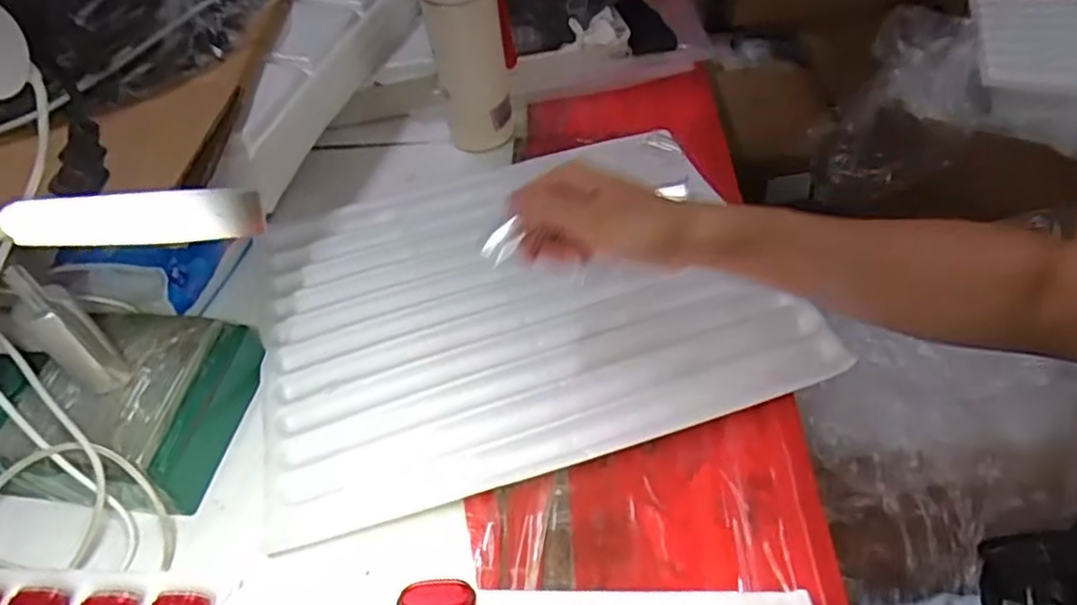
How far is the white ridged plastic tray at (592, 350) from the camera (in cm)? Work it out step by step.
Opposite edges: (262, 534), (855, 356)
Physical size ≈ 48.6 cm
Size in the image = sqrt((855 - 262)^2 + (534 - 356)^2) = 619 px
Focal length ≈ 670 px
Distance = focal length * physical size / size in the image = 670 * 48.6 / 619 = 52.6 cm
